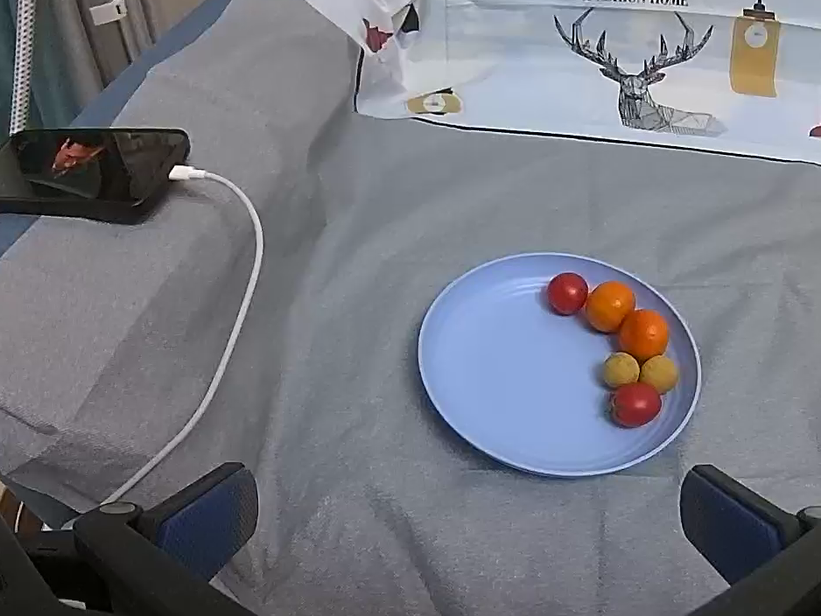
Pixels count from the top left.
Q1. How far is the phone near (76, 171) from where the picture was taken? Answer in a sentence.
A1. From the look of it, the phone near (76, 171) is 346 millimeters from the camera.

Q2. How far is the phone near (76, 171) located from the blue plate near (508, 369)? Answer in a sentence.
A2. Between the phone near (76, 171) and the blue plate near (508, 369), the distance is 322 millimeters.

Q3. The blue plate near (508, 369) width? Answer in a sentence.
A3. To fit around the blue plate near (508, 369), the fingers should spread 198 millimeters.

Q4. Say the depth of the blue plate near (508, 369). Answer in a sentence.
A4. From where the picture was taken, the blue plate near (508, 369) is about 461 millimeters away.

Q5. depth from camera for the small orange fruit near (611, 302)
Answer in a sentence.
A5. The distance between the lens and the small orange fruit near (611, 302) is 470 millimeters.

